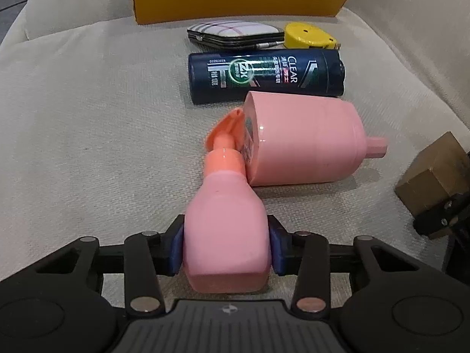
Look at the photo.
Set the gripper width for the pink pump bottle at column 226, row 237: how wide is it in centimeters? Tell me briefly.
Approximately 3.3 centimetres.
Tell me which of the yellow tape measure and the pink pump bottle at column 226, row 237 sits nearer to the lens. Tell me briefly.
The pink pump bottle is nearer the lens.
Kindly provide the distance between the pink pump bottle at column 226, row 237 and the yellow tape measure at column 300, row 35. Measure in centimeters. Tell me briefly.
I'd say 23.6 centimetres.
